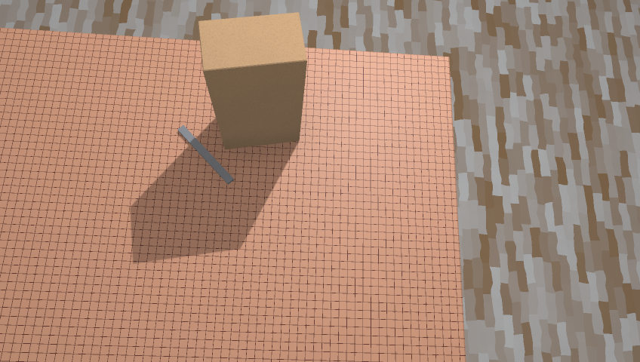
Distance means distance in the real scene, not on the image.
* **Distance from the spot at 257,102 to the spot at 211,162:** 5 inches
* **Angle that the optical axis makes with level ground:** 72°
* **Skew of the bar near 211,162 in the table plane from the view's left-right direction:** 46°
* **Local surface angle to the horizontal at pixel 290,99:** 90°
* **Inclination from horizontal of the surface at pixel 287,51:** 0°
